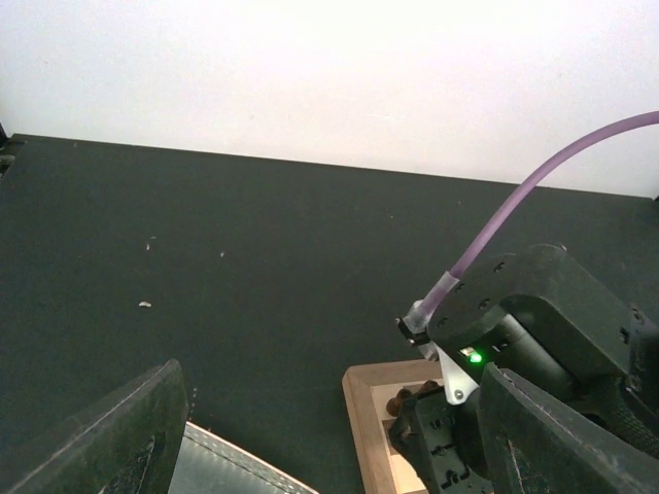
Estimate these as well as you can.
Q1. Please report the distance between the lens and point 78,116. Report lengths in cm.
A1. 57.6 centimetres

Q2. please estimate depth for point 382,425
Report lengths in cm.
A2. 36.4 centimetres

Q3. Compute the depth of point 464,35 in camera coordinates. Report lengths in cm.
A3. 54.3 centimetres

